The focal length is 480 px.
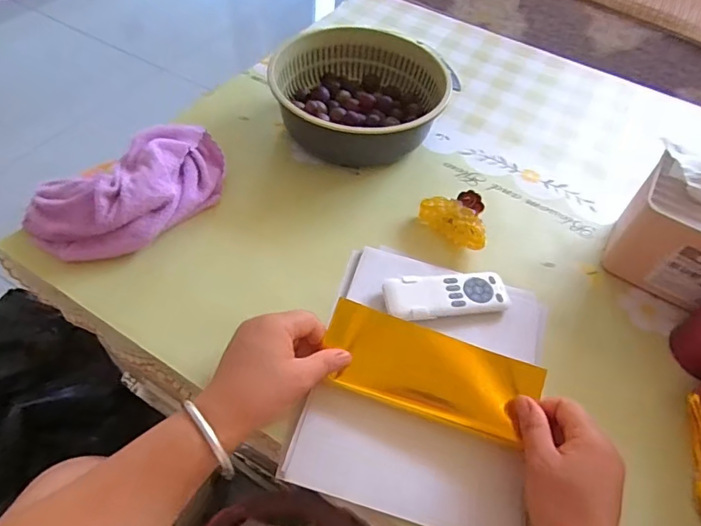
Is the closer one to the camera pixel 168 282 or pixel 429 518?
pixel 429 518

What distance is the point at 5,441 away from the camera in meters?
0.67

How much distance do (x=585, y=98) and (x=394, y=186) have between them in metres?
0.40

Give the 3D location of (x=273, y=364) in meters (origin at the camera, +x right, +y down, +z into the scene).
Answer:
(-0.059, 0.078, 0.369)

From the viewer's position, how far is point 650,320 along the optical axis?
0.50 meters

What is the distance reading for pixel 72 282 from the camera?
47.1cm

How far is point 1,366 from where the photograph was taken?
0.75 meters

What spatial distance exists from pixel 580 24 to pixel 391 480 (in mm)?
1173

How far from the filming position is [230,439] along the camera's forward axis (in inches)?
13.31

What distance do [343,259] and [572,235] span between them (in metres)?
0.27

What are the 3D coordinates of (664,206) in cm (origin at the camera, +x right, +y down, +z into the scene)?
(30.2, -5.5, 46.6)

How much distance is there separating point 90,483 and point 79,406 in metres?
0.48

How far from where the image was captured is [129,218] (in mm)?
485

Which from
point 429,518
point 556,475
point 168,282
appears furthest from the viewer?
point 168,282

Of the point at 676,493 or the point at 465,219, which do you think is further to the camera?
the point at 465,219

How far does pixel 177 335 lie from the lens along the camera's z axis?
463 mm

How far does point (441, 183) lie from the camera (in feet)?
1.97

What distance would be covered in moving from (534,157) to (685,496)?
42.4cm

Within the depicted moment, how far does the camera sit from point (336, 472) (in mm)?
400

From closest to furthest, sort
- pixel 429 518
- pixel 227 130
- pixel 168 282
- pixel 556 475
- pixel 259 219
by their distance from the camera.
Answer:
pixel 556 475 → pixel 429 518 → pixel 168 282 → pixel 259 219 → pixel 227 130

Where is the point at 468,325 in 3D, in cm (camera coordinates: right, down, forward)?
(11.5, 6.0, 46.9)

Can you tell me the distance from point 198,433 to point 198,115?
17.15 inches
